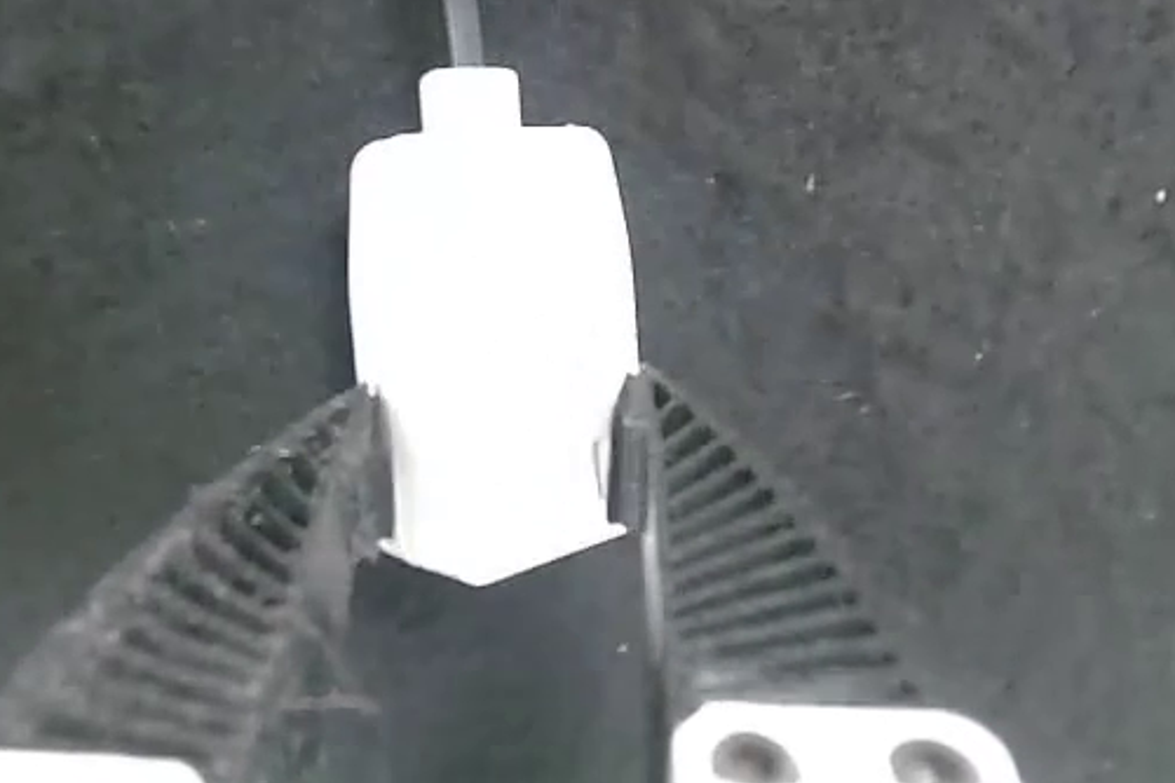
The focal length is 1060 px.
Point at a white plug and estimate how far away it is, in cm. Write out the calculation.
Location: (491, 298)
Edges: (469, 66), (517, 572)
Span in the image = sqrt((517 - 469)**2 + (572 - 66)**2) = 508 px
Real span ~ 5.7 cm
Depth = focal length * real span / span in the image = 1060 * 5.7 / 508 = 11.9 cm
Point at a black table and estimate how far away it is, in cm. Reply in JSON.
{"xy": [965, 85], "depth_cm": 14.9}
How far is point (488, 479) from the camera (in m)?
0.119
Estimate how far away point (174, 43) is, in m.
0.131
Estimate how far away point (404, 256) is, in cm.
12.0
